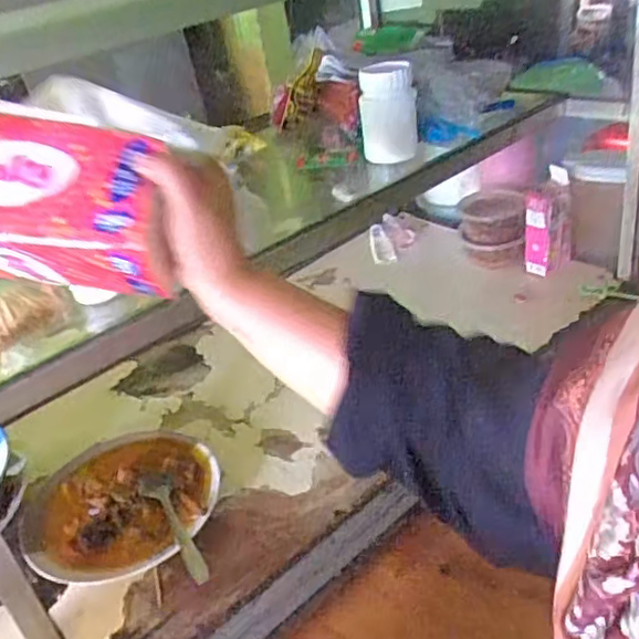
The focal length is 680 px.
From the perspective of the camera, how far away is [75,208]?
0.422 metres

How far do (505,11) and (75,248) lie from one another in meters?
0.785

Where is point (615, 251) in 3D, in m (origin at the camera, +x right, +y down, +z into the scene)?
(0.441, -0.101, 1.009)

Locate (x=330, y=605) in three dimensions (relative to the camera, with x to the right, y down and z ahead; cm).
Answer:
(1.0, 27.3, 64.5)

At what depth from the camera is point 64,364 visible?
0.545 m

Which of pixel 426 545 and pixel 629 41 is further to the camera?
pixel 629 41

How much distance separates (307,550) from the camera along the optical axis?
0.657m

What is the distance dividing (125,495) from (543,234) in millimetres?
669

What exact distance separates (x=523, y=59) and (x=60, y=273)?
0.914 meters

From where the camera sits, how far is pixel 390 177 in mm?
818

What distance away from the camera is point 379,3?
1.028 meters

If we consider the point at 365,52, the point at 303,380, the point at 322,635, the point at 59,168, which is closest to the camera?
the point at 59,168

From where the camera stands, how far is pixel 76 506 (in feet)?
2.321

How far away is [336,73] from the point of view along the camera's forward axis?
86.3 cm

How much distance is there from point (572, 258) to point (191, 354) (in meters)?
0.581

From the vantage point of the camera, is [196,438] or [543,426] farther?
[196,438]

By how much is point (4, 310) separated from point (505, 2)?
77.2 cm

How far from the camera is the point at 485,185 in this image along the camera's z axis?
1124 mm

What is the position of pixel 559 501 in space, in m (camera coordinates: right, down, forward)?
(0.125, 0.095, 0.352)

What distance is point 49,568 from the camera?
63.5cm

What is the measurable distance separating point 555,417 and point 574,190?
0.696 meters

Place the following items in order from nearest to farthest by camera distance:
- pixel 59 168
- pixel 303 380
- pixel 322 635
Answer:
1. pixel 59 168
2. pixel 303 380
3. pixel 322 635

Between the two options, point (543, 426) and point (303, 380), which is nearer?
point (543, 426)
